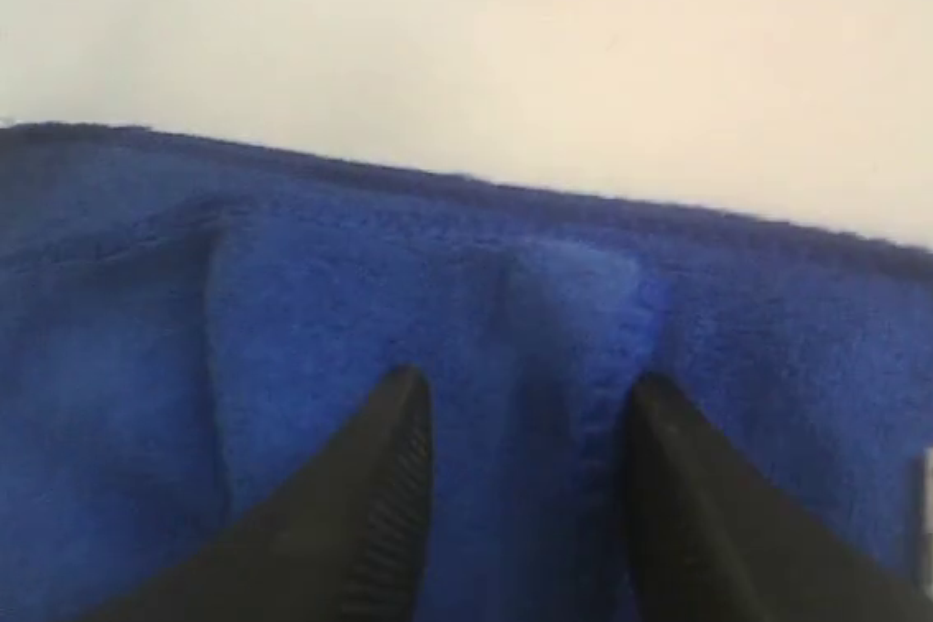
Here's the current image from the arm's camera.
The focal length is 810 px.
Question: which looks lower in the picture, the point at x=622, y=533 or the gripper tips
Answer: In the picture, the point at x=622, y=533 appears lower than the gripper tips.

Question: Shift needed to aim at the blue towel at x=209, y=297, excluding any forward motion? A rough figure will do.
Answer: 0.06 m to the left and 0.01 m up should do it.

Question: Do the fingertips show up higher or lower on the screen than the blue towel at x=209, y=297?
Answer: The fingertips are lower in the image.

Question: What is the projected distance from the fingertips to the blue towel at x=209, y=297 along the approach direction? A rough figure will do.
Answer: The blue towel at x=209, y=297: 0.03 m.

